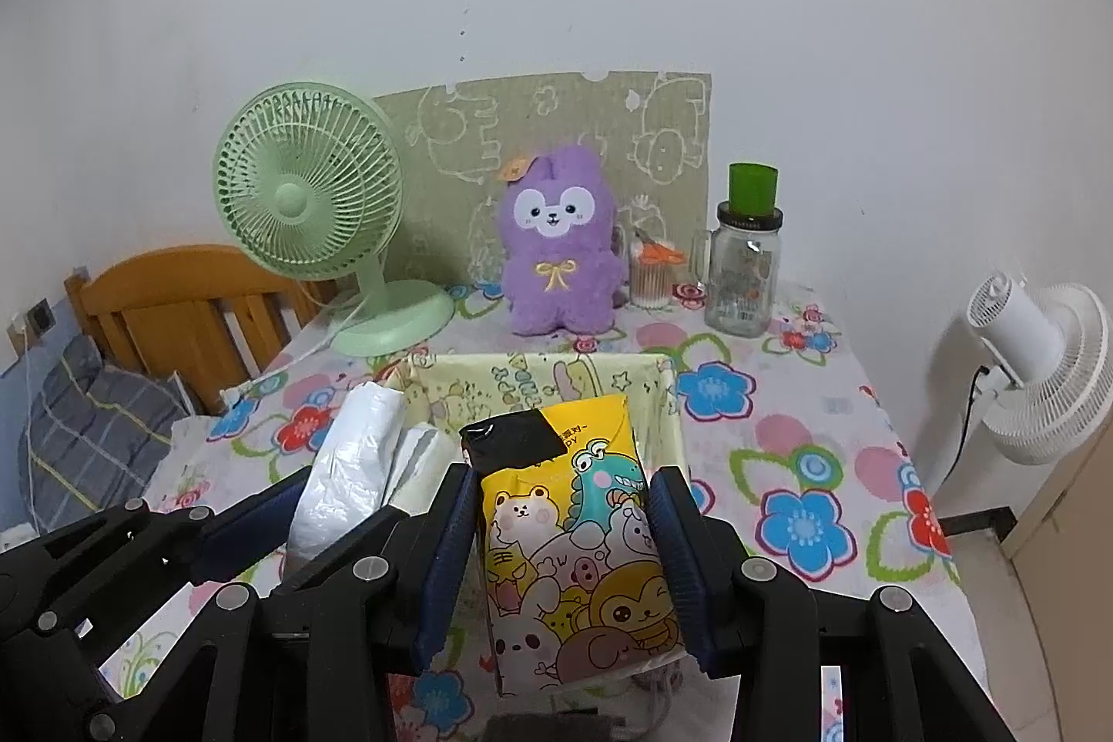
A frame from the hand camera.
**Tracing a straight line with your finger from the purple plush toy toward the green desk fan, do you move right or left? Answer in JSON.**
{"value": "left"}

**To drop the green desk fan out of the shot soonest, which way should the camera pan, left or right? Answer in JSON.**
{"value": "right"}

